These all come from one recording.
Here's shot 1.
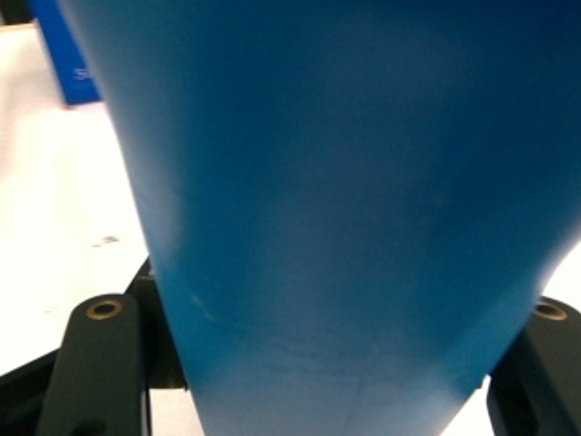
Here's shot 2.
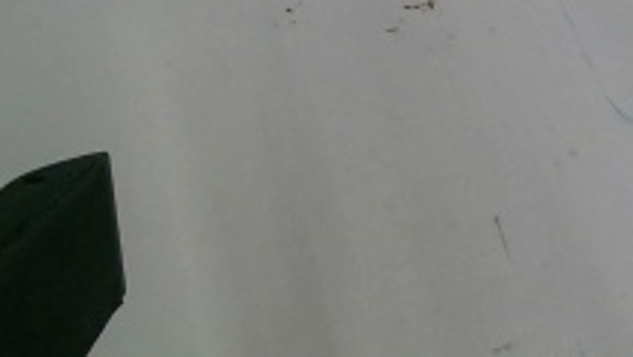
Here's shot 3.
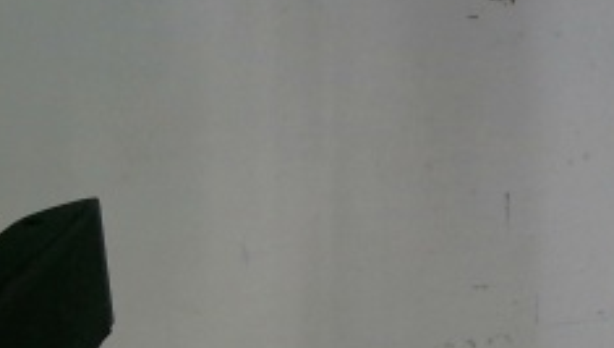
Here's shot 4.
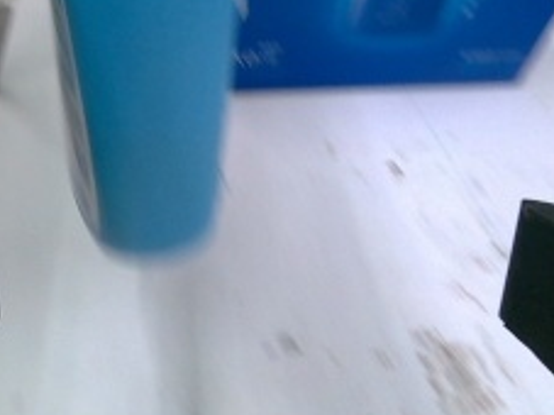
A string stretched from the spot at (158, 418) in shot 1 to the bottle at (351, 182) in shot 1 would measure 7 inches.
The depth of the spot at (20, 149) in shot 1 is 13 inches.
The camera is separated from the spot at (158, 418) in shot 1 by 7 inches.
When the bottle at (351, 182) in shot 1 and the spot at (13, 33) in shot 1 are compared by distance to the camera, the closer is the bottle at (351, 182) in shot 1.
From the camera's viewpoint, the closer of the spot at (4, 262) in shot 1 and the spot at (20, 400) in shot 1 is the spot at (20, 400) in shot 1.
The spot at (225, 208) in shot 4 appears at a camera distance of 12 inches.
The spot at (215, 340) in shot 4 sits 10 inches from the camera.
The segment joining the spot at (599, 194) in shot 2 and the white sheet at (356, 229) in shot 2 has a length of 4 inches.
